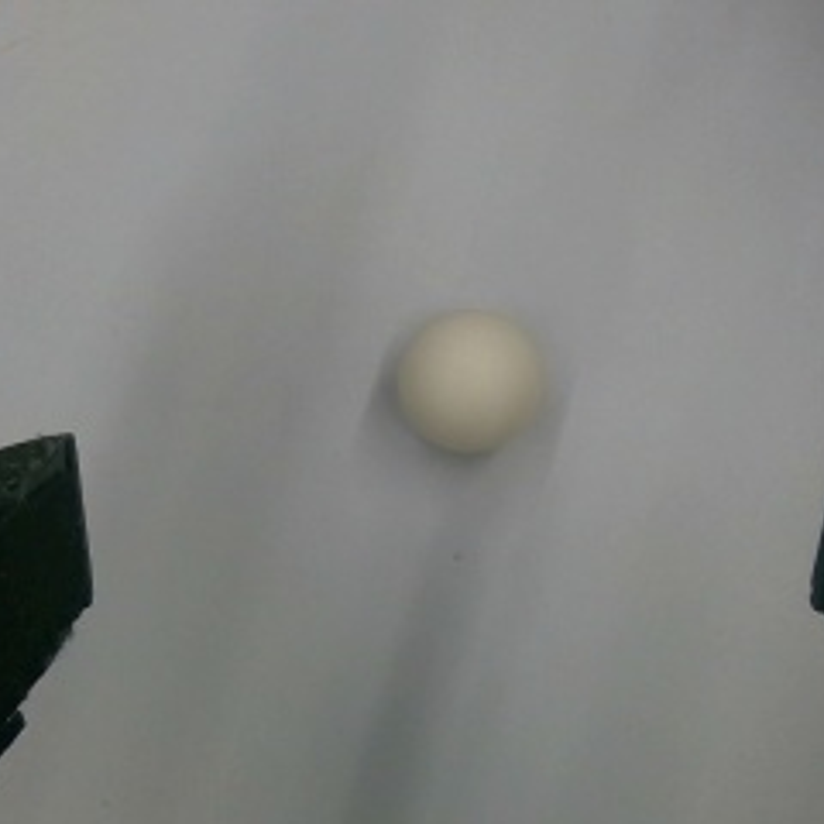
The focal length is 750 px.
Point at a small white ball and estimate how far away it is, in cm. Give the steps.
Location: (472, 372)
Endpoints: (399, 382), (544, 382)
Apparent size = 544 − 399 = 145 px
Actual size ≈ 4.0 cm
Distance = focal length × actual size / apparent size = 750 × 4.0 / 145 = 20.7 cm
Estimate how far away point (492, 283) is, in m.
0.243
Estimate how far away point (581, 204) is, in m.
0.244
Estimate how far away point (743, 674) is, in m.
0.205
